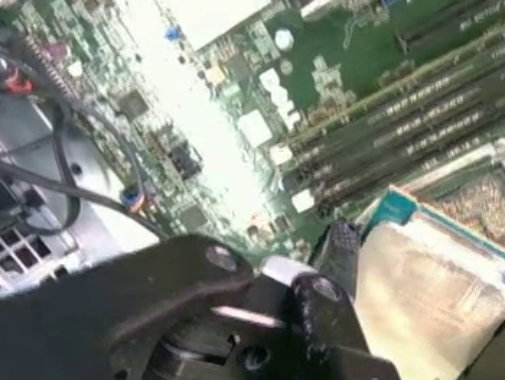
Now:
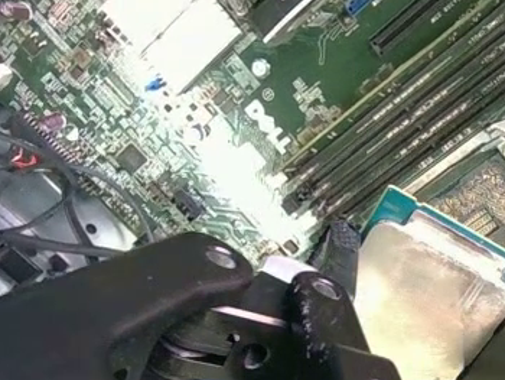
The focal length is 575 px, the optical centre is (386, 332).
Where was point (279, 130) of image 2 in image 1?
[290, 105]
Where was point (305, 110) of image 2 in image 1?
[320, 90]
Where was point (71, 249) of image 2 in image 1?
[53, 186]
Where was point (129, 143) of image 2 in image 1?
[133, 88]
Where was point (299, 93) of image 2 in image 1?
[318, 72]
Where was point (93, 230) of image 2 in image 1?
[78, 170]
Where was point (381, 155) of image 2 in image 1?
[388, 148]
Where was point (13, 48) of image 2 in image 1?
out of view
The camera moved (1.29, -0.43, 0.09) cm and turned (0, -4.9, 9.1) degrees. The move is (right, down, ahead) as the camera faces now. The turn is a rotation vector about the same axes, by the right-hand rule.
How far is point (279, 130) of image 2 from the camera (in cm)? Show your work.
In image 1: (290, 105)
Lens distortion: small
With the camera's turn undone = (290, 105) rotated by (0, 4.9, -9.1) degrees = (306, 122)
Shift in x = 306 - 279 = 27 px
Pixels from centre = 306 - 386 = -80 px
Depth = (focal length * move right - pixels from centre * move ahead) / shift = (575 * 1.29 - (-80) * 0.09) / 27 = (741.75 - (-7.2)) / 27 = 748.95 / 27 = 27.7 cm
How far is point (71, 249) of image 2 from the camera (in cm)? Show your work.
In image 1: (53, 186)
Lens distortion: too large to triangulate
Estimated depth ~ 28.0 cm
